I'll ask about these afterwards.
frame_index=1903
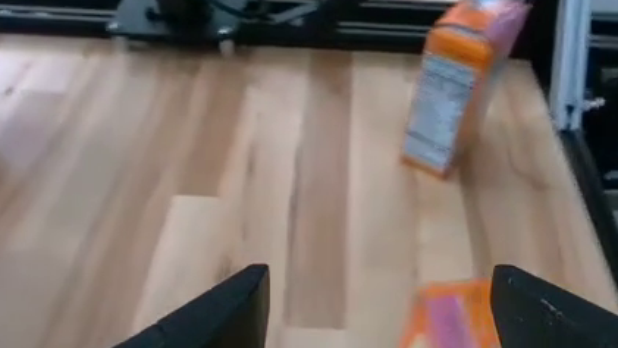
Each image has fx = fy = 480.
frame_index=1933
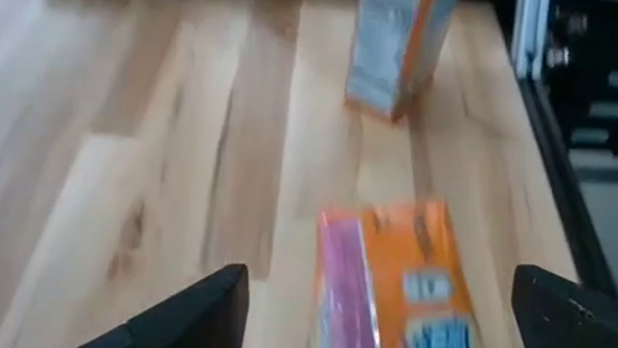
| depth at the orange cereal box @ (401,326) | 0.13 meters |
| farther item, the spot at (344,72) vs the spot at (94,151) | The spot at (344,72) |
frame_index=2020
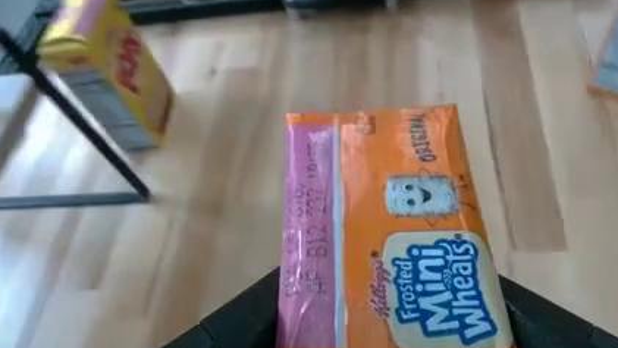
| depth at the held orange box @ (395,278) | 0.08 meters |
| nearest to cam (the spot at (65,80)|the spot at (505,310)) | The spot at (505,310) |
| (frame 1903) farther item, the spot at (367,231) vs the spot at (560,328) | The spot at (367,231) |
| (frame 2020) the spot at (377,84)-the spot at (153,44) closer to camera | The spot at (377,84) |
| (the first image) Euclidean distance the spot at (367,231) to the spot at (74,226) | 0.21 meters |
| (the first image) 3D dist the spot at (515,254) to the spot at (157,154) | 0.29 meters |
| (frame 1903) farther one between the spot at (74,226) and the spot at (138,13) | The spot at (138,13) |
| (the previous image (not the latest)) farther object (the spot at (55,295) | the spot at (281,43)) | The spot at (281,43) |
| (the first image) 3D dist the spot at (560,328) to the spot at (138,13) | 0.51 meters |
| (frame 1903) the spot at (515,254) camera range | 0.33 meters |
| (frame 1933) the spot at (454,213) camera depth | 0.30 meters |
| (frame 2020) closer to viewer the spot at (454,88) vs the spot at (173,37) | The spot at (454,88) |
